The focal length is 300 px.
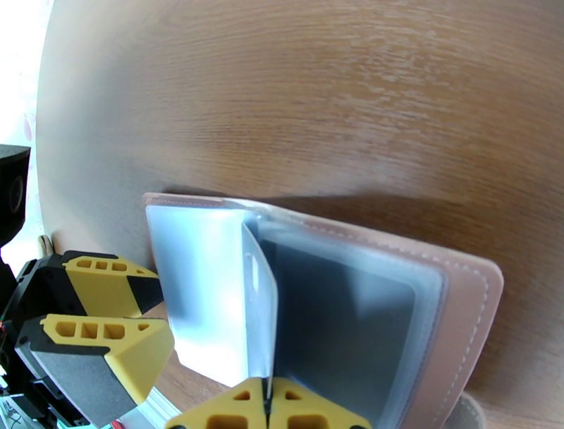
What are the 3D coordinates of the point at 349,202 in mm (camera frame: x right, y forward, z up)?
(22, 87, 9)

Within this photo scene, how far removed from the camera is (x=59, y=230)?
12.91 inches

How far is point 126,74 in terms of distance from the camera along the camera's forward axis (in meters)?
0.142

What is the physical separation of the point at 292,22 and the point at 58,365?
14.9 centimetres

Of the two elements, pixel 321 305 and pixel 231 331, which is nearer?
pixel 321 305

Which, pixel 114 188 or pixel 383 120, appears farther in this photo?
pixel 114 188

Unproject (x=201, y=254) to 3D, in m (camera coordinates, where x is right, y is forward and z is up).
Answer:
(-0.032, 0.125, -0.009)

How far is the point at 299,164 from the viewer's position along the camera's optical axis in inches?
3.66

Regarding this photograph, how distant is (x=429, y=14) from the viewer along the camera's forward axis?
0.054 meters

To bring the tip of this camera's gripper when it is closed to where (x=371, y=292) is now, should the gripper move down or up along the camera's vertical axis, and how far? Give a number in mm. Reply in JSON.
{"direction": "up", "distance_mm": 32}

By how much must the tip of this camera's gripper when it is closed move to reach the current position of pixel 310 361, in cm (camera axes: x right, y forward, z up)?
(1.0, 1.3, 0.2)

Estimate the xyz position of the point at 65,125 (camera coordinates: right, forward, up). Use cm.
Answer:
(-22.1, 23.3, 11.3)

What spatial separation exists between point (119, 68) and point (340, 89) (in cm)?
15.1

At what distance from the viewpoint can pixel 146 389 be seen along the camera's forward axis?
10.6 centimetres

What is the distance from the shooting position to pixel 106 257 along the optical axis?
0.516 feet

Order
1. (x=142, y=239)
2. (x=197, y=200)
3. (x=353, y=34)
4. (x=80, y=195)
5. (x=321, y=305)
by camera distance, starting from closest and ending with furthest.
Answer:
(x=353, y=34)
(x=321, y=305)
(x=197, y=200)
(x=142, y=239)
(x=80, y=195)

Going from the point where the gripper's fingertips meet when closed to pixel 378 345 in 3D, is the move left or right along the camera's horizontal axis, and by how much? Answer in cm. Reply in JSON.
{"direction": "right", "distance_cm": 3.0}

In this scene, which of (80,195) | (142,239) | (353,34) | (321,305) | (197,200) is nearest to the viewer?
(353,34)

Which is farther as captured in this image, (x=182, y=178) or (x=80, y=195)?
(x=80, y=195)

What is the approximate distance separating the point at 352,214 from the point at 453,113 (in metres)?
0.043

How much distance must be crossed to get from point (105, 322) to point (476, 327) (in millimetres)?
137

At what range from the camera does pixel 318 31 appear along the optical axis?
0.075m

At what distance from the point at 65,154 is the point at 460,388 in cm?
36.3

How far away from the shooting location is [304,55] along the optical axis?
8.0 centimetres

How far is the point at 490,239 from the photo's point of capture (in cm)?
6.4

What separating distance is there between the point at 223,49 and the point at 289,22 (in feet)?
0.102

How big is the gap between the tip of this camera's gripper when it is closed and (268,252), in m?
0.045
